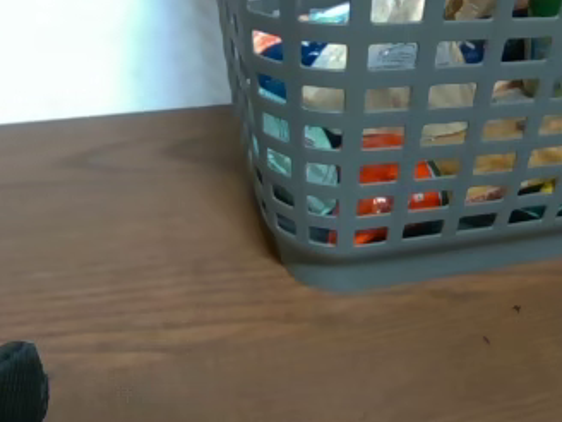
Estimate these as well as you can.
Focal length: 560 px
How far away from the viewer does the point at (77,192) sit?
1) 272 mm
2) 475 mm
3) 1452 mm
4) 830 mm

2) 475 mm

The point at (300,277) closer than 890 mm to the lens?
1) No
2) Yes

2) Yes

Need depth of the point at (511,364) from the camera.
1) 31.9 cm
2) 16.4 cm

1) 31.9 cm

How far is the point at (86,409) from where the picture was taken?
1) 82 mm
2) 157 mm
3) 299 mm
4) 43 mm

3) 299 mm

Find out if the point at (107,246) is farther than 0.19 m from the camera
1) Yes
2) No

1) Yes

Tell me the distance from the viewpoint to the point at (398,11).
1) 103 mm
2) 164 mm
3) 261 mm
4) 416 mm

3) 261 mm

